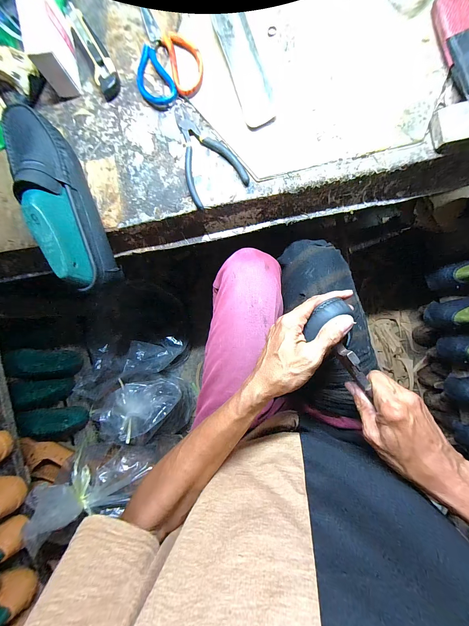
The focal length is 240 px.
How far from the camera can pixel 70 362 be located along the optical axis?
32.33 inches

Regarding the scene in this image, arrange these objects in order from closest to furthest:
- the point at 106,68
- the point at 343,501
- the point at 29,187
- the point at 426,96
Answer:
the point at 343,501 → the point at 29,187 → the point at 426,96 → the point at 106,68

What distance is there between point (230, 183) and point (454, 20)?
364mm

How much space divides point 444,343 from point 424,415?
52.1cm

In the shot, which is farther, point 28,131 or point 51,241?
point 28,131

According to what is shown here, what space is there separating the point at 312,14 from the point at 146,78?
0.876 ft

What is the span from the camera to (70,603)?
0.202 m

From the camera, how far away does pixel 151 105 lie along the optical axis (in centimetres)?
38.4

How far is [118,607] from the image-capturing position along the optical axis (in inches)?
8.07

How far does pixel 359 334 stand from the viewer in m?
0.396

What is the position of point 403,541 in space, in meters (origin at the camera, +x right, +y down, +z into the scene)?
(0.159, 0.214, 0.218)

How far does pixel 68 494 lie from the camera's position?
56.5cm

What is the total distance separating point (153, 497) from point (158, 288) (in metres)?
0.765

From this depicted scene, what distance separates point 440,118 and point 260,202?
265 millimetres

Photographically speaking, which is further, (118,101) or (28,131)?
(118,101)

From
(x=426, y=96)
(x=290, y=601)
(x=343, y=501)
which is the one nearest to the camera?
(x=290, y=601)

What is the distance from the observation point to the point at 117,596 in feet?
0.701

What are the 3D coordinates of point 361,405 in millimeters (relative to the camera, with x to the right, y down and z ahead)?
(167, 121, 306)

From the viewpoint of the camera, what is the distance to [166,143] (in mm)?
385

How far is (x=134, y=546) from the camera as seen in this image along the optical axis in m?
0.253

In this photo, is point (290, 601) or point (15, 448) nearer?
point (290, 601)

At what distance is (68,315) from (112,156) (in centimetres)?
60.3

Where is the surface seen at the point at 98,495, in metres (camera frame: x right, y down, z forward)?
(-0.346, 0.465, 0.603)
